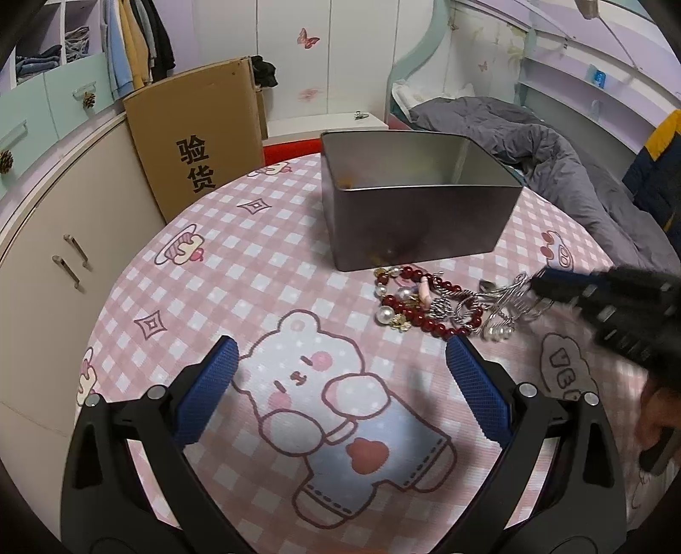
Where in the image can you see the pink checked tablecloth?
(264, 264)

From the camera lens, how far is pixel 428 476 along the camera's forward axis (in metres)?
0.096

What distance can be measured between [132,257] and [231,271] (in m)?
0.756

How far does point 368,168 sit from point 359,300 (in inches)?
4.91

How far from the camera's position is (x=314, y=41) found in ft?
3.448

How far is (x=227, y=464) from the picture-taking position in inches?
3.82

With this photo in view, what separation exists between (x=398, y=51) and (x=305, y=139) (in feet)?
2.696

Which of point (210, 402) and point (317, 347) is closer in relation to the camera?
point (210, 402)

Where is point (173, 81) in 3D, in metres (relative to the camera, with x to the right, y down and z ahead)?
(-0.508, -0.546, 0.528)

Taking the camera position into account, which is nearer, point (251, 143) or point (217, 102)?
point (217, 102)

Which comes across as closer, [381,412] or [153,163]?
[381,412]

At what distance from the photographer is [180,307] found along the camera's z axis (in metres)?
0.162

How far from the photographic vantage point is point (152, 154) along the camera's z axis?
0.677 m

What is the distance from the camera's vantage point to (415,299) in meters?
0.162

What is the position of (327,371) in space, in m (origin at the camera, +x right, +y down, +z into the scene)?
(-0.008, 0.061, 0.139)

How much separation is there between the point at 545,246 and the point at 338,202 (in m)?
0.218

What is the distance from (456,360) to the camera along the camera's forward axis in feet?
0.332

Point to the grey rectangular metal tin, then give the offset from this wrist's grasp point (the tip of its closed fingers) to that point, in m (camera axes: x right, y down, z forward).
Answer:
(417, 222), offset (0.049, -0.061, 0.032)

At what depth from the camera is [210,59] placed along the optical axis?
955 millimetres
